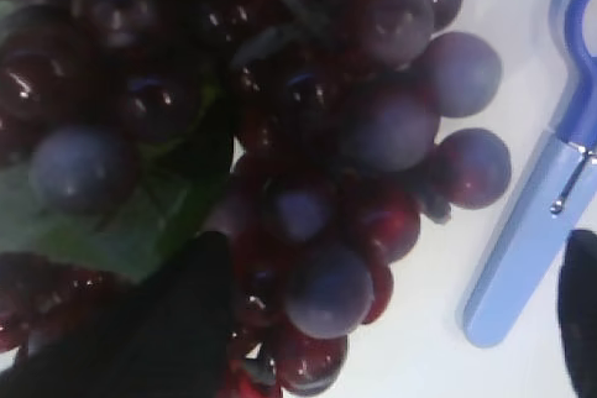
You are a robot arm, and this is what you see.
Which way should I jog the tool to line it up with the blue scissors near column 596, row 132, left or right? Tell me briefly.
My answer: right.
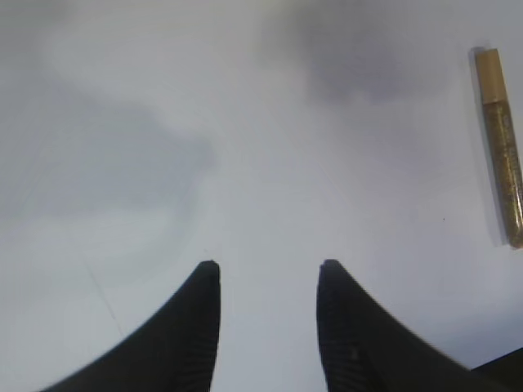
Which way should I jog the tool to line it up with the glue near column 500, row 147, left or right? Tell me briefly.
My answer: right.
